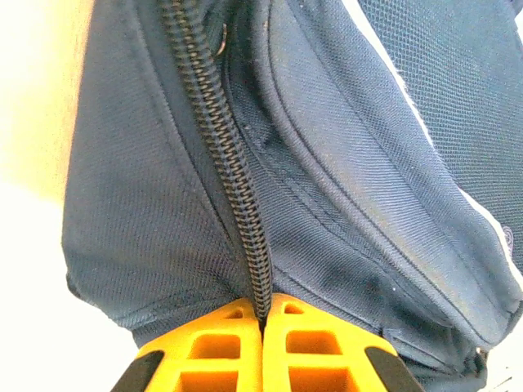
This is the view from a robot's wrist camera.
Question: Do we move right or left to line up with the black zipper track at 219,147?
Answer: left

